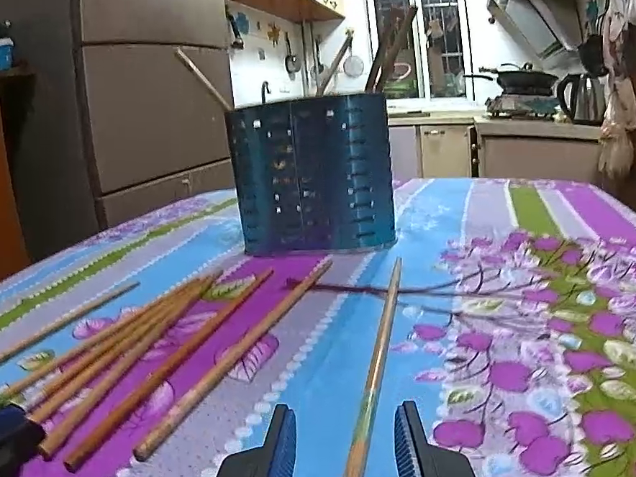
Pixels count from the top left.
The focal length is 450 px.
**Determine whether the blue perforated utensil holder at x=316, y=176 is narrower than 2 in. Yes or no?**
no

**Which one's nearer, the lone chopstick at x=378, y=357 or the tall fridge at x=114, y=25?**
the lone chopstick

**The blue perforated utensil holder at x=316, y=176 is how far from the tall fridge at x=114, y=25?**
~82.4 cm

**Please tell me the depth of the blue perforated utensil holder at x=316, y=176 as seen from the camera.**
~37.2 cm

